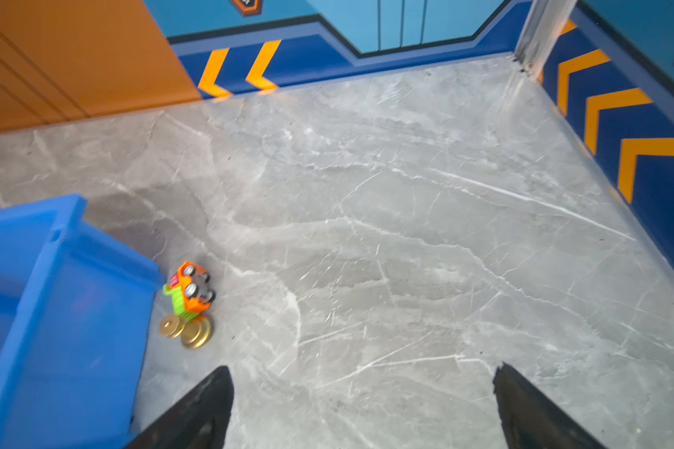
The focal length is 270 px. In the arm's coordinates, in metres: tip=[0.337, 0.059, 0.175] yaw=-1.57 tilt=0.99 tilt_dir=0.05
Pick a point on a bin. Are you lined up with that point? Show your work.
Bin: at (77, 287)
Going straight down, the gripper lands at: (375, 384)
Gap right in the picture ≈ -0.225 m
Gap up in the picture ≈ 0.062 m
Picture right, in the arm's axes = (cos(yaw), sin(yaw)) = (cos(-1.57), sin(-1.57)) = (0.001, -1.000)
Picture up, in the arm's axes = (-sin(yaw), cos(yaw)) = (1.000, 0.001)
Move = gap right · picture right + gap up · picture up = -0.225 · (0.001, -1.000) + 0.062 · (1.000, 0.001) = (0.062, 0.225) m
Goal = tip + move = (0.337, 0.059) + (0.062, 0.225) = (0.399, 0.284) m
Distance to move = √(0.062² + 0.225²) = 0.233 m
Lined up (within 0.02 m)? 0.233 ≥ 0.02, so no
